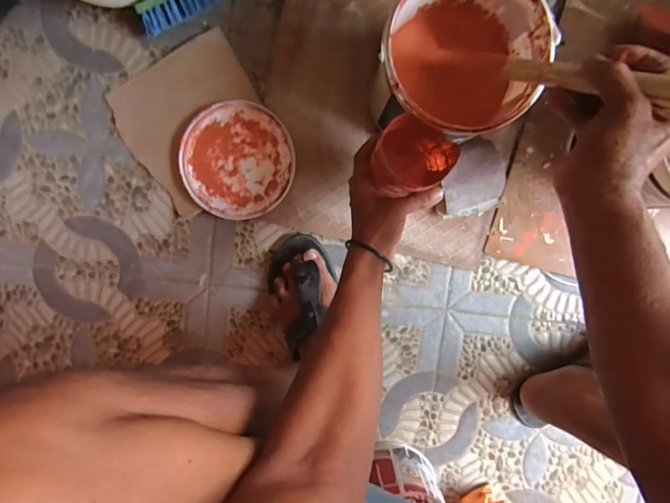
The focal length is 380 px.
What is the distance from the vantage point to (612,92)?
31.0 cm

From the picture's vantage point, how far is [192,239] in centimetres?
61.3

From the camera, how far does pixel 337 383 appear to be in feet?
1.09

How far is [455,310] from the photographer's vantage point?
0.63 meters

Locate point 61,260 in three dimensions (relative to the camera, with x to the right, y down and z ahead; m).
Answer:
(-0.444, 0.014, 0.611)

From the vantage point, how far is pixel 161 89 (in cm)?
57.7

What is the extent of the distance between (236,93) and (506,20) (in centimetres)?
37.9

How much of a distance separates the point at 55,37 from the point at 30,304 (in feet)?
1.38

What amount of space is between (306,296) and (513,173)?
0.38 meters

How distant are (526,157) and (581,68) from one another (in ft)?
0.89

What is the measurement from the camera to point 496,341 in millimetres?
636

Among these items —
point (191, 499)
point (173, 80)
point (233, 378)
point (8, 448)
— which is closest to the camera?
point (8, 448)

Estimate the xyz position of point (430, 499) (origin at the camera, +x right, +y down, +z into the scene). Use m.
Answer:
(0.139, 0.360, 0.544)

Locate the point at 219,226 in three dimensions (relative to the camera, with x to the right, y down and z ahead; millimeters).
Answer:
(-187, -41, 608)

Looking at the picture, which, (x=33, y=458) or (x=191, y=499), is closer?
(x=33, y=458)

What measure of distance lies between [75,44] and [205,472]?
645 millimetres

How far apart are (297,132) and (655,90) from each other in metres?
0.42

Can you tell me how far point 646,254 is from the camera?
11.48 inches

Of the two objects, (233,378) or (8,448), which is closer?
(8,448)

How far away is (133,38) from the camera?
57.6 centimetres

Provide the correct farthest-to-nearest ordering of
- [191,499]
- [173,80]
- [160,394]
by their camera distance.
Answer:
[173,80] > [160,394] > [191,499]

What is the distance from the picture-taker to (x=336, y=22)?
57.6cm
